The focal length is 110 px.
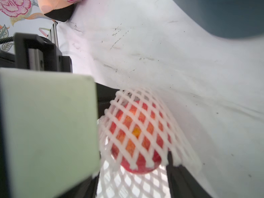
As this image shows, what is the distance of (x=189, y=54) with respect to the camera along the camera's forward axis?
12.7 cm

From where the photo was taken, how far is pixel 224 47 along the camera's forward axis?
0.108 m

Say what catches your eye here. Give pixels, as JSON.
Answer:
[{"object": "stretched white diamond-mesh foam net", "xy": [149, 110]}]

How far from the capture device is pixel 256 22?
0.310 ft

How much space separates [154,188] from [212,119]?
0.094 meters

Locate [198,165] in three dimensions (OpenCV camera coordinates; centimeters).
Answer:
(6.4, 5.9, 10.9)

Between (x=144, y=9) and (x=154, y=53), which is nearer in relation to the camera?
(x=154, y=53)

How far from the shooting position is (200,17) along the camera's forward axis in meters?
0.125

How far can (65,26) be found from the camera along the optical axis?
39.9cm

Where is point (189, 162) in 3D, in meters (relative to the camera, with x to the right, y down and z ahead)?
(0.056, 0.057, 0.111)

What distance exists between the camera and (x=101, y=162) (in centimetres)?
16.5

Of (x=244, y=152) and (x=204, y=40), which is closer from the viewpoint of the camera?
(x=244, y=152)

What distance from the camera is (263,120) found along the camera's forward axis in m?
0.087

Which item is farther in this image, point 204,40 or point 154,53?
point 154,53

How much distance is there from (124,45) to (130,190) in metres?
0.202

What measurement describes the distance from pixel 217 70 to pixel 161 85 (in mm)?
58

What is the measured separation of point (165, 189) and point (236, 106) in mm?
103

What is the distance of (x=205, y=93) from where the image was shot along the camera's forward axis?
0.113 metres
